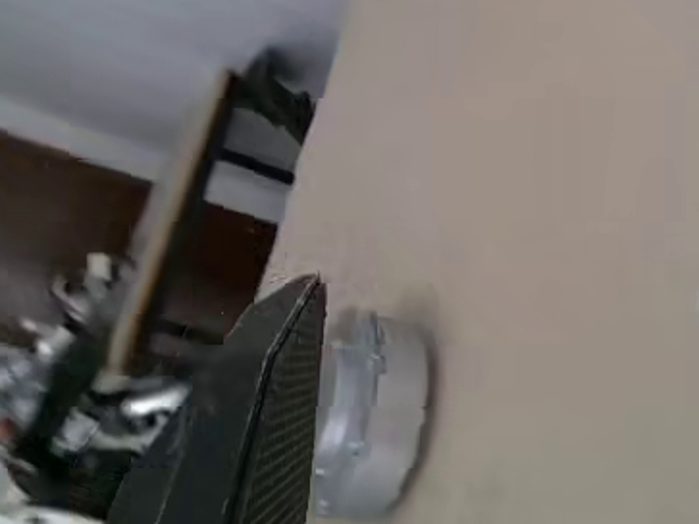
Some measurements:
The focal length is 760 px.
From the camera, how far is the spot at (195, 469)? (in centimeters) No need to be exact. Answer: Approximately 7 centimeters
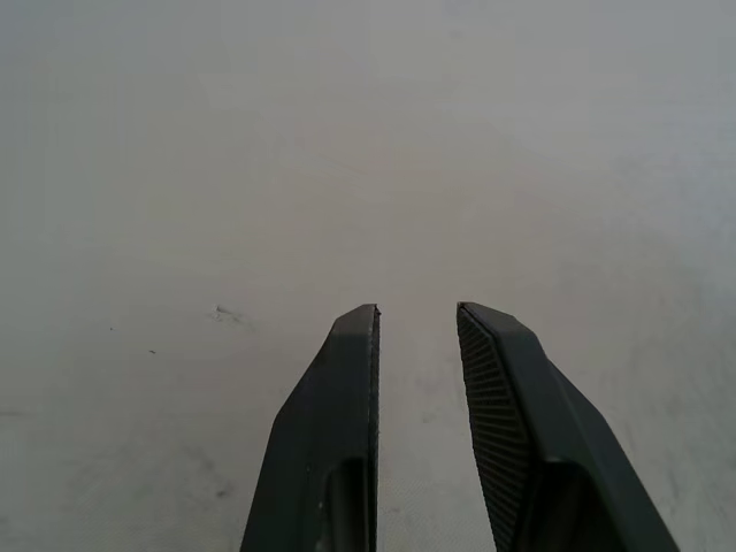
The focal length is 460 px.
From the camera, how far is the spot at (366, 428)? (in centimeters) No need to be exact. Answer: Approximately 6 centimeters
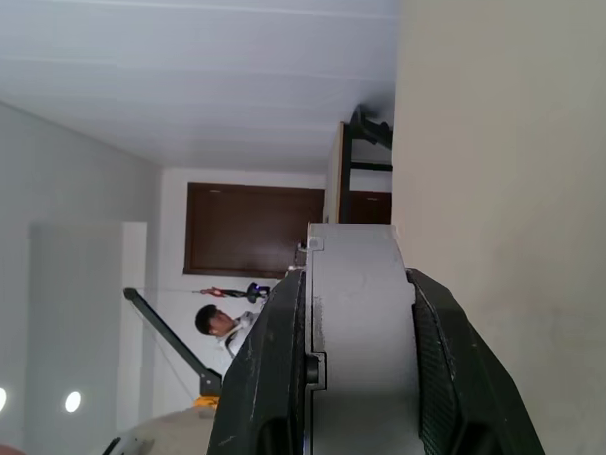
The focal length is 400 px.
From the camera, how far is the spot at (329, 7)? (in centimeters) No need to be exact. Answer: Approximately 83 centimeters
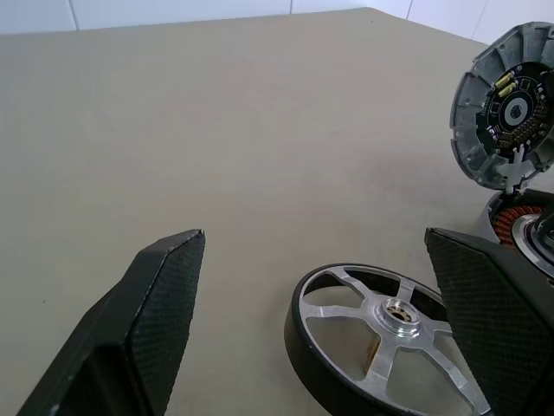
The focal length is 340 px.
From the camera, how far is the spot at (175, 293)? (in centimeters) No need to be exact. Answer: Approximately 8 centimeters
